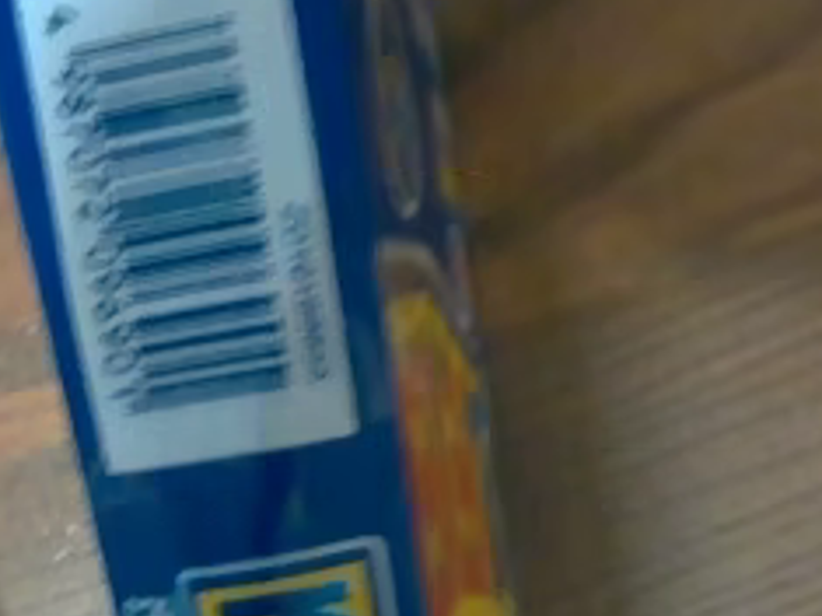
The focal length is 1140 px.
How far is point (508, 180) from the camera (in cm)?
17.3
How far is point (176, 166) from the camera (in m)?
0.07
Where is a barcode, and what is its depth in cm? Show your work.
Position in the image: (162, 47)
Edges: (57, 228), (319, 184)
Apparent span = sqrt((319 - 57)**2 + (228 - 184)**2) = 266 px
Actual span ~ 1.8 cm
Distance from the camera = focal length * actual span / apparent span = 1140 * 1.8 / 266 = 7.7 cm
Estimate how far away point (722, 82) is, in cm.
16.8
